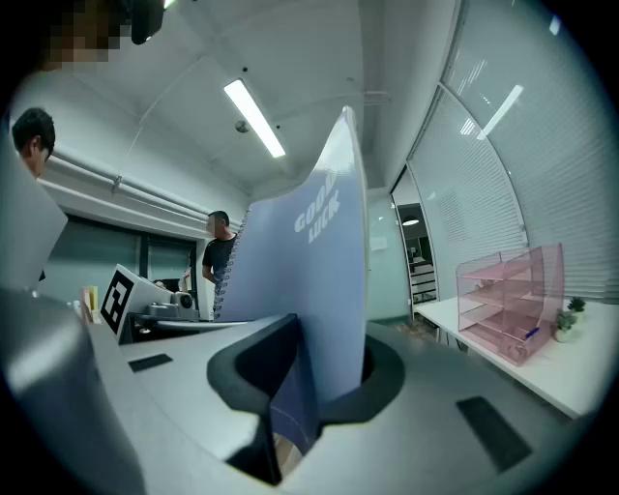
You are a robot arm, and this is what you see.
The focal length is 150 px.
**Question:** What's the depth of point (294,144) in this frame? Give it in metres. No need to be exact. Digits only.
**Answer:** 2.4

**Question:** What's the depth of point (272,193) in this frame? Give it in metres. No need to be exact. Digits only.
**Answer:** 3.2

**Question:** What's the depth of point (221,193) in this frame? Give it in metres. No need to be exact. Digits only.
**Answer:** 2.5

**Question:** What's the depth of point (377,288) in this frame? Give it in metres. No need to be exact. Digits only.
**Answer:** 2.2

